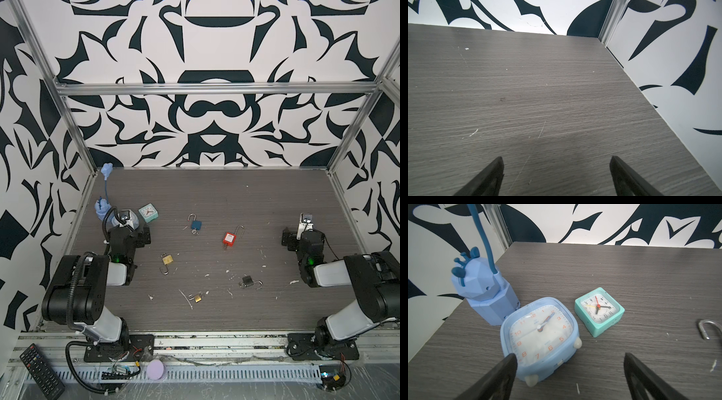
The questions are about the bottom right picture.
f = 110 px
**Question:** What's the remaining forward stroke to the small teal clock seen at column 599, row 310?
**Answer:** approximately 3.4 inches

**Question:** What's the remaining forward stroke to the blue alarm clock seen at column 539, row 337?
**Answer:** approximately 1.6 inches

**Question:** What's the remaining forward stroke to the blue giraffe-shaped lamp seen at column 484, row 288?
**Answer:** approximately 2.8 inches

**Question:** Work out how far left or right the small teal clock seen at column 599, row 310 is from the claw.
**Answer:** 2.0 inches to the right

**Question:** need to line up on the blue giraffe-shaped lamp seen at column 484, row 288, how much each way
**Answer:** 4.3 inches to the left / 1.3 inches up

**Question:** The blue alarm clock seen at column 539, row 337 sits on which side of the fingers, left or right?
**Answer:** left

